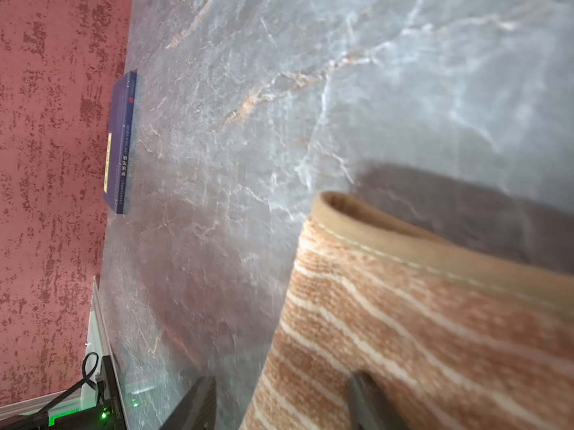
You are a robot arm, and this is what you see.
How far laterally do the gripper fingers have to travel to be aligned with the dark blue book at (123, 95), in m?
Left 0.230 metres.
how much to nudge the hand left or right for the cloth at (516, 359)
I need it in m.
Right 0.055 metres.
Tell me how much farther the gripper must advance to line up with the dark blue book at (123, 95). I need it in m.
0.375 metres.
